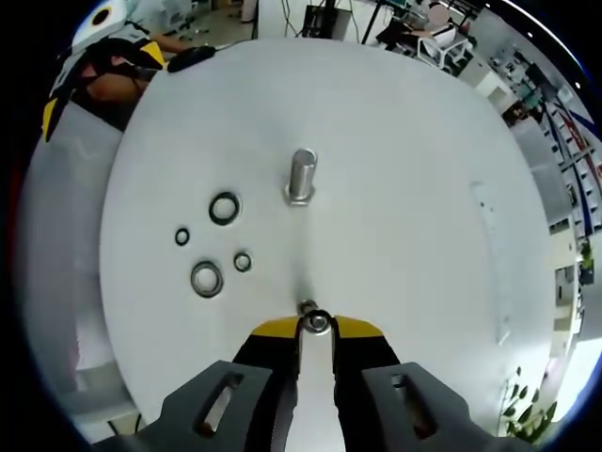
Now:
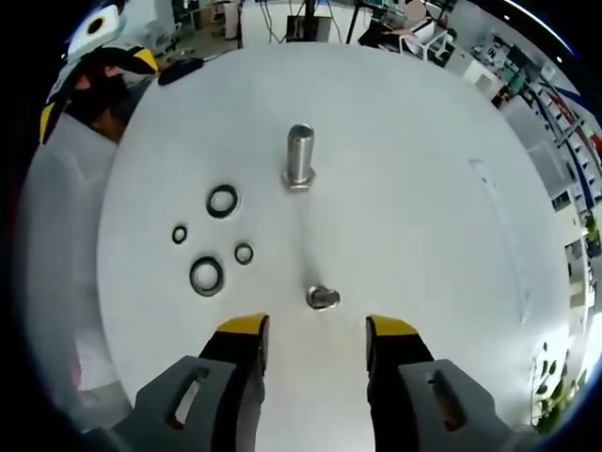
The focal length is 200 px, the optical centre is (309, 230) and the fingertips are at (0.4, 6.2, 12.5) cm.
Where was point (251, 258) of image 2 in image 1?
[249, 267]
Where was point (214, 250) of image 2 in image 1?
[215, 256]
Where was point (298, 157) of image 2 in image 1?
[301, 179]
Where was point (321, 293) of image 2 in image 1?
[310, 308]
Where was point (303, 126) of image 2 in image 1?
[309, 152]
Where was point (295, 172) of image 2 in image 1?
[297, 190]
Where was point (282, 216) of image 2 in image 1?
[281, 229]
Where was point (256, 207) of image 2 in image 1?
[256, 218]
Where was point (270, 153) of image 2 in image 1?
[274, 162]
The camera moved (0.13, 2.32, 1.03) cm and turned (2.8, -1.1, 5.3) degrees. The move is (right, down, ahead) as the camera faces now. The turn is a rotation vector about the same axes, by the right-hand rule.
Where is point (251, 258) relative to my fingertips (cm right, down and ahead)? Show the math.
Same point in image 1: (249, 267)
Lens distortion: small
With the camera's turn undone = (249, 267) rotated by (-2.8, 1.1, -5.3) degrees = (257, 282)
Disparity in y = 282 - 258 = 24 px
Pixels from centre = 282 - 230 = 52 px
Depth = (focal length * move down - pixels from centre * move ahead) / disparity = (200 * 2.32 - 52 * 1.03) / 24 = (464 - 53.56) / 24 = 410.44 / 24 = 17.1 cm
Right of the camera ≈ -5.1 cm
Down from the camera ≈ 2.5 cm
From the fingertips = (right, down, depth) - fingertips = (-5.1, 2.5, 17.1) - (0.4, 6.2, 12.5) = (-5.5, -3.7, 4.6) cm
Between the fingers? no
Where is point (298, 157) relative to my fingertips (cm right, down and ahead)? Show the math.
Same point in image 1: (301, 179)
Lens distortion: small
With the camera's turn undone = (301, 179) rotated by (-2.8, 1.1, -5.3) degrees = (301, 190)
Disparity in y = 190 - 157 = 33 px
Pixels from centre = 190 - 230 = -40 px
Depth = (focal length * move down - pixels from centre * move ahead) / disparity = (200 * 2.32 - (-40) * 1.03) / 33 = (464 - (-41.2)) / 33 = 505.2 / 33 = 15.3 cm
Right of the camera ≈ -0.9 cm
Down from the camera ≈ -5.8 cm
From the fingertips = (right, down, depth) - fingertips = (-0.9, -5.8, 15.3) - (0.4, 6.2, 12.5) = (-1.3, -12.0, 2.8) cm
Between the fingers? no
